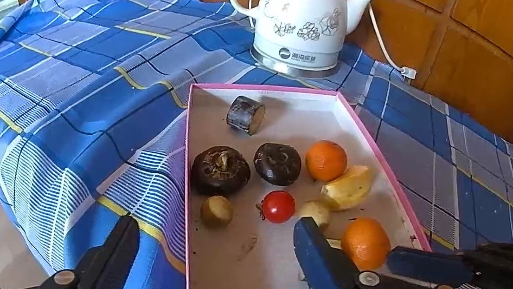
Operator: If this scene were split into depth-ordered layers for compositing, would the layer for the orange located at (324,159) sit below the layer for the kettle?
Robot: No
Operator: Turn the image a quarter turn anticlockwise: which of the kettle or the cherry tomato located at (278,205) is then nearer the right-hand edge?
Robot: The cherry tomato
